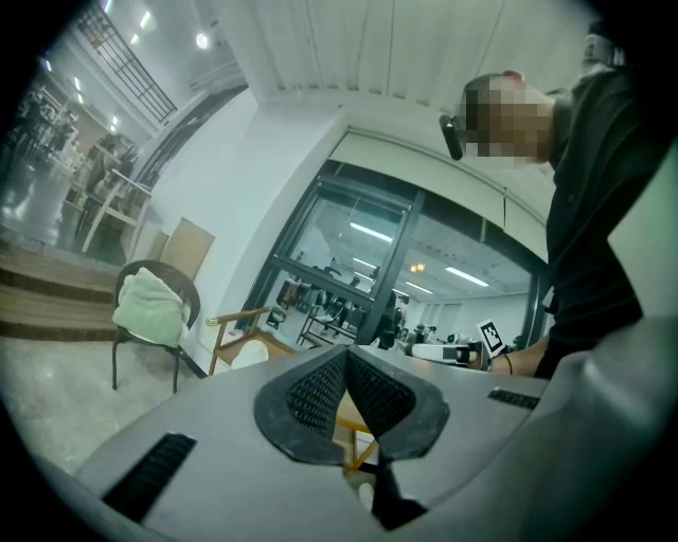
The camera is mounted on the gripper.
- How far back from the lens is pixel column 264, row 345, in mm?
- 630 mm
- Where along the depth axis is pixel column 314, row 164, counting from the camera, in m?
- 1.178 m
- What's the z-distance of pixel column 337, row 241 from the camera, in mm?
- 1358 mm
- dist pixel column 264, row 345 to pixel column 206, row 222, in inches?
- 43.1 in
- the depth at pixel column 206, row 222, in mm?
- 1019 mm
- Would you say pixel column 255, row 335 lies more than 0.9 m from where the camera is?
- No
